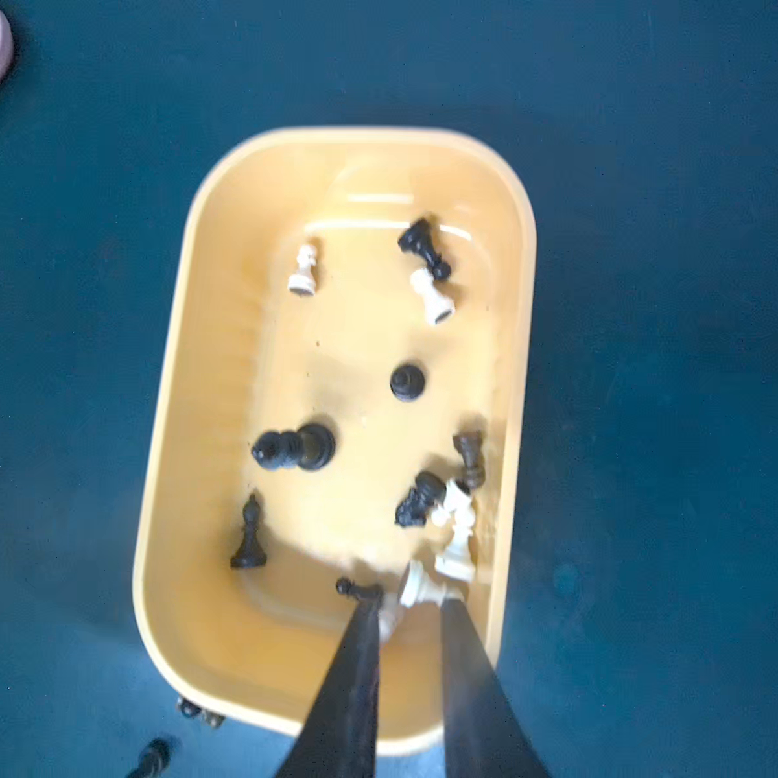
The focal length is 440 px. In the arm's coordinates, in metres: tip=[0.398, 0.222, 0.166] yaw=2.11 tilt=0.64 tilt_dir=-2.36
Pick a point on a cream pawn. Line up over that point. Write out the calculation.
Cream pawn: pixel (421, 585)
Going straight down, the gripper lands at: (443, 527)
Offset right in the image ≈ -0.011 m
Offset up in the image ≈ -0.026 m
Image right, in the arm's axes = (cos(yaw), sin(yaw)) = (cos(2.11), sin(2.11)) = (-0.513, 0.858)
Image up, in the arm's axes = (-sin(yaw), cos(yaw)) = (-0.858, -0.513)
Move = offset right × image right + offset up × image up = -0.011 × (-0.513, 0.858) + (-0.026) × (-0.858, -0.513) = (0.028, 0.004) m
Goal = tip + move = (0.398, 0.222) + (0.028, 0.004) = (0.426, 0.226) m
Distance to move = √(0.028² + 0.004²) = 0.028 m
Lined up already (within 0.02 m)? 0.028 ≥ 0.02, so no
